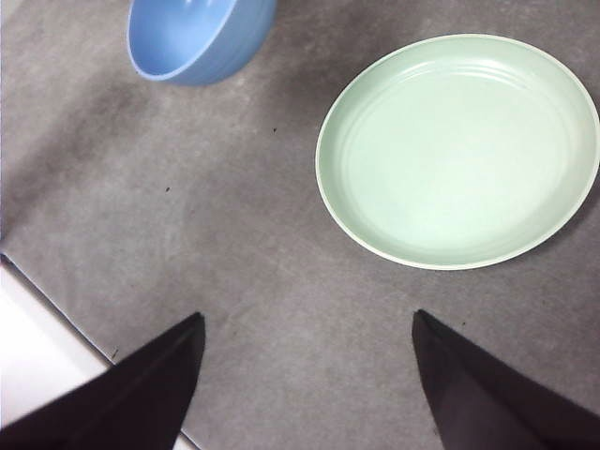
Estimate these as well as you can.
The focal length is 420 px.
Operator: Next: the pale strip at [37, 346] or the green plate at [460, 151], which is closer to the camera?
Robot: The green plate.
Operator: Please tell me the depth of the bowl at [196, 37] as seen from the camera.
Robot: 35.7 cm.
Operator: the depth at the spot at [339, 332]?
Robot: 31.4 cm.
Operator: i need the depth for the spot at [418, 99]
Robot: 36.3 cm.
